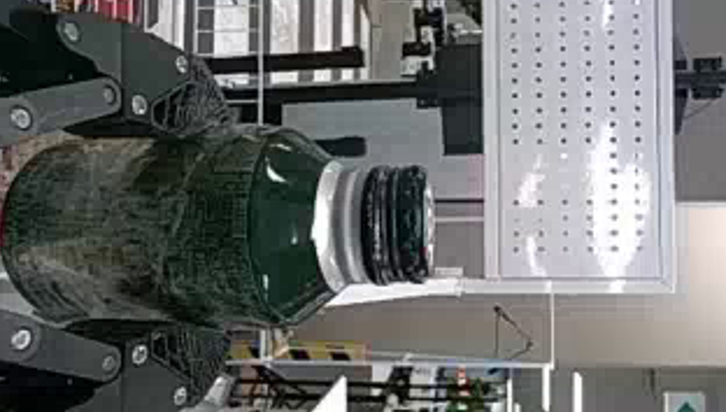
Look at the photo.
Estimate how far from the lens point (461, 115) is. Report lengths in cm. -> 144 centimetres.
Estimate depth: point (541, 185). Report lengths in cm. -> 50 centimetres.
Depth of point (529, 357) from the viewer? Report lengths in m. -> 1.86 metres.
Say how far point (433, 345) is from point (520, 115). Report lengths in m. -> 1.60 metres.
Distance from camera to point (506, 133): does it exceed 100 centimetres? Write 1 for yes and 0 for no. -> 0
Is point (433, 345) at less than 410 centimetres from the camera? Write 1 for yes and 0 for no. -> 1
